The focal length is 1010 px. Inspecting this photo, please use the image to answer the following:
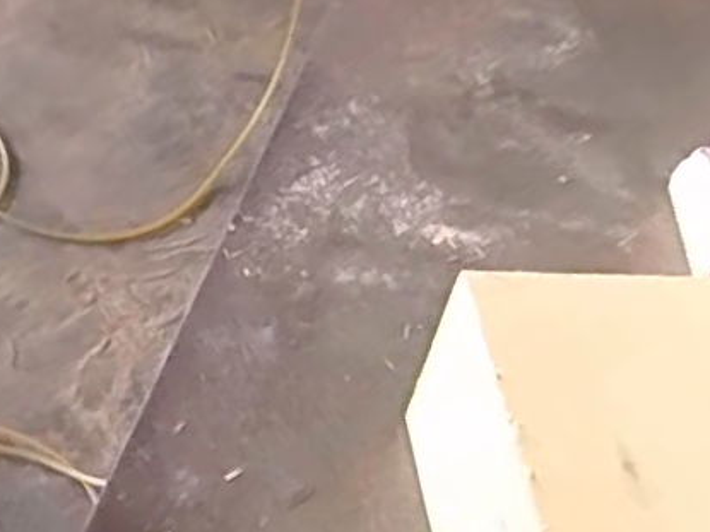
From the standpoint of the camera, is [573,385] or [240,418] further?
[240,418]

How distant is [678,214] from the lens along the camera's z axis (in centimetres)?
82.4

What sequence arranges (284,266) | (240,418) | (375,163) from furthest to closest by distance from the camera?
(375,163) → (284,266) → (240,418)

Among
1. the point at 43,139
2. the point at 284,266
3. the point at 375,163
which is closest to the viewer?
the point at 284,266

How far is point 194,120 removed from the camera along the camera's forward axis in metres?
2.079

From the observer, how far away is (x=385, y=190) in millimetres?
792

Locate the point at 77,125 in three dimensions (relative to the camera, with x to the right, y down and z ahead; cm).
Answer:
(-56.1, -28.1, 200.5)

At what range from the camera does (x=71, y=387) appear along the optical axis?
1543mm

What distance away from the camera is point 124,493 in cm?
55.8

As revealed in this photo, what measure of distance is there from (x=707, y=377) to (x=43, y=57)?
1898 millimetres

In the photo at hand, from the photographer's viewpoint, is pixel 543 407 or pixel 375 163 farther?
pixel 375 163

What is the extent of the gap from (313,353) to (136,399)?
38.27 inches

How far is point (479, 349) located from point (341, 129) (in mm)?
378

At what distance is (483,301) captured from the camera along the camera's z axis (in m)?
0.527

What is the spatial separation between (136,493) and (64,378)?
1061mm

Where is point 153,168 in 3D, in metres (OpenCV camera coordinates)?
(-0.408, -0.193, 2.005)

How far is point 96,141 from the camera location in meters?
1.987

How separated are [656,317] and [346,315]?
8.36 inches

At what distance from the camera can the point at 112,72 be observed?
2138 millimetres

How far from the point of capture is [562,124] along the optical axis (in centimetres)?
89.8

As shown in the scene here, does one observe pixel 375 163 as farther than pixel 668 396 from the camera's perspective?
Yes

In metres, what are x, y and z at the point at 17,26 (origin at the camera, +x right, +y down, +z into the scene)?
(-0.746, -0.525, 2.196)

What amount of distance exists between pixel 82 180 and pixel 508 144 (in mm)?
1215
